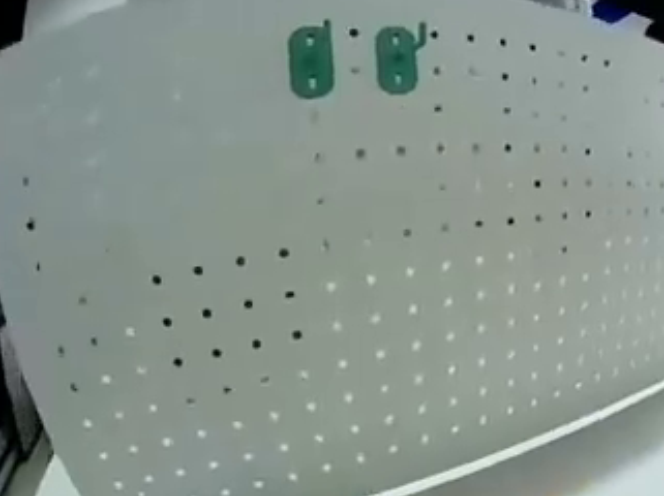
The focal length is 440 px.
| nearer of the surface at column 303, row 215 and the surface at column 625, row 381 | the surface at column 303, row 215 |
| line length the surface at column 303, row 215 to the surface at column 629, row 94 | 0.283 metres |
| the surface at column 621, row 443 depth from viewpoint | 0.295 metres |
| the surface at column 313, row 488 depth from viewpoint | 0.284 metres |
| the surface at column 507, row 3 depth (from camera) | 0.258 metres |
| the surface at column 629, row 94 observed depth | 0.290 metres |
